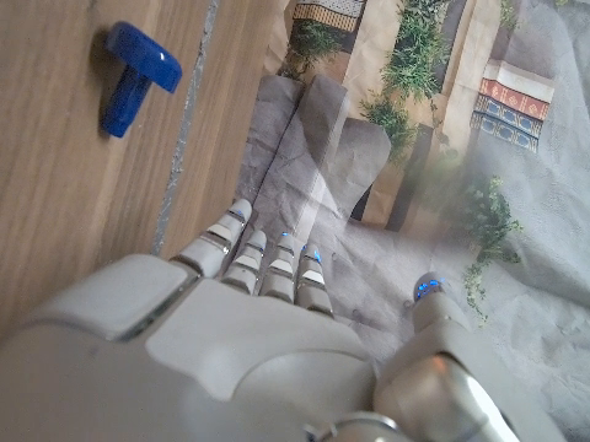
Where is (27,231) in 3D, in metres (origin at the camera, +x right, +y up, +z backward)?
(-0.116, -0.004, -0.121)

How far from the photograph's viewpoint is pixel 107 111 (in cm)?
14.8

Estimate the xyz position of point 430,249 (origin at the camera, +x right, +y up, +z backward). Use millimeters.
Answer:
(269, -54, -538)

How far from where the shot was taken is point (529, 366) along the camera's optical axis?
1.669 ft

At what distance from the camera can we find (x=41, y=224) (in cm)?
12.7

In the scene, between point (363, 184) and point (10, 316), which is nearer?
point (10, 316)

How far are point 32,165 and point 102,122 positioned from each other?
4.3cm

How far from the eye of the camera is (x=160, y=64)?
0.141 metres

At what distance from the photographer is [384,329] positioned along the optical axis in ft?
1.627

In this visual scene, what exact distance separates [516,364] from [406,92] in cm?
51.9

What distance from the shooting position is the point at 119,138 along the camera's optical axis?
155mm

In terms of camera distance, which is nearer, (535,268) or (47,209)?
(47,209)

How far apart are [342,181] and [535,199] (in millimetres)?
373

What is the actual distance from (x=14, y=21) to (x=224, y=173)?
309 mm

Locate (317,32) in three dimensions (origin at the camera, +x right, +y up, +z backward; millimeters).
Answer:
(43, 325, -525)

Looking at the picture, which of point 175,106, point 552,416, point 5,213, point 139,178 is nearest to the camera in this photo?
point 5,213

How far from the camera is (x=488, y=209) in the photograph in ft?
1.632

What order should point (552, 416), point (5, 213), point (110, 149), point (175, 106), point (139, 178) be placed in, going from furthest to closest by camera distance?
point (552, 416) > point (175, 106) > point (139, 178) > point (110, 149) > point (5, 213)

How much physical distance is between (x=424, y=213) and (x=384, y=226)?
7.7 cm

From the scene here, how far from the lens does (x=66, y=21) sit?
0.121m

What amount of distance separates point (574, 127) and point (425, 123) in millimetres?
306

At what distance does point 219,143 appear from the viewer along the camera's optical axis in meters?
0.359

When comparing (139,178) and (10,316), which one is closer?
(10,316)
